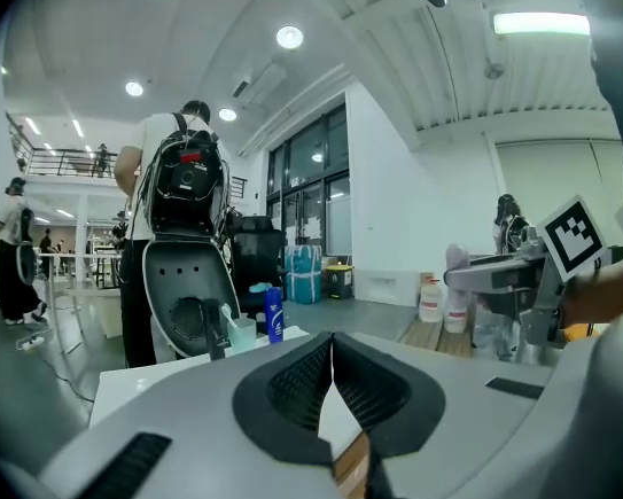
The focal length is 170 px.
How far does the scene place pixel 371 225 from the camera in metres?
2.640

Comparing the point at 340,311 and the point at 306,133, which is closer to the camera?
the point at 340,311

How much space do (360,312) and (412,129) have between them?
2524mm

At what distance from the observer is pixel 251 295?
1.257m

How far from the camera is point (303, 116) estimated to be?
3712 mm

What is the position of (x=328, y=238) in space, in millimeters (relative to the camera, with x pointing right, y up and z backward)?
(368, 249, -3710)

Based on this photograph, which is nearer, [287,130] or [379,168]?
[379,168]

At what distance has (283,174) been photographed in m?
4.765

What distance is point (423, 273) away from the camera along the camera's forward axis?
6.566 feet

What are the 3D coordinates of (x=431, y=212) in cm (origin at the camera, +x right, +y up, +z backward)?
(160.7, 50.0, -198.2)

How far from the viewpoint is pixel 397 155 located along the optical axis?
7.483 ft

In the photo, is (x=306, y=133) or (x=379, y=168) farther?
(x=306, y=133)

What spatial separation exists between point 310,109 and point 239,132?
2.577 metres

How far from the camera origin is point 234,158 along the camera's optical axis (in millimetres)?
5315

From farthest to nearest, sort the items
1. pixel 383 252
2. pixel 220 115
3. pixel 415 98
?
pixel 220 115 → pixel 383 252 → pixel 415 98

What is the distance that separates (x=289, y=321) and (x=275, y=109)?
5.268m

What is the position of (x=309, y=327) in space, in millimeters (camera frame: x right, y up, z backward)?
(-33, -811, -1715)

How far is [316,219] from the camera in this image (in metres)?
3.933

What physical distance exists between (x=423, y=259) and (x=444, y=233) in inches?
17.69

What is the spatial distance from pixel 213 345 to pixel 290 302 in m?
2.297

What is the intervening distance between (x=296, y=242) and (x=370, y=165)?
246.5 cm

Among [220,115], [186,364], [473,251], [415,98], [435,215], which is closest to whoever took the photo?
[186,364]

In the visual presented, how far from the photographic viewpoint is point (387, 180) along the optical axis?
7.958ft
